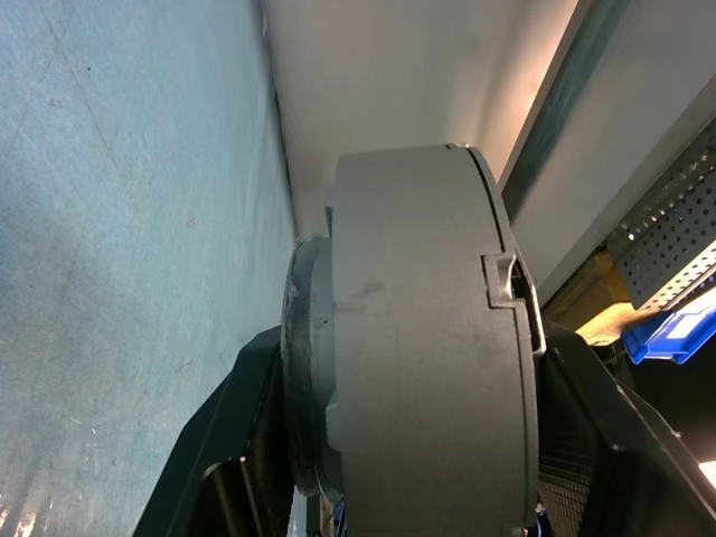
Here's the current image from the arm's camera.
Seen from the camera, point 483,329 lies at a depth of 6.9 cm.
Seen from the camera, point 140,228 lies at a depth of 22.2 cm.
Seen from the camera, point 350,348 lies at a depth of 6.9 cm.
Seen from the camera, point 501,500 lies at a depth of 6.9 cm.
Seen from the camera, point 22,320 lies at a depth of 13.7 cm.
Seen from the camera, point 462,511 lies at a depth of 6.9 cm.
